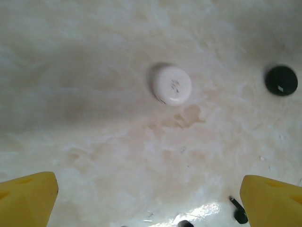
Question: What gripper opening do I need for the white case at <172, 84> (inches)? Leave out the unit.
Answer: 1.9

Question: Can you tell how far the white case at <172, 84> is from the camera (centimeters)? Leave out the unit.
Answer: 22.0

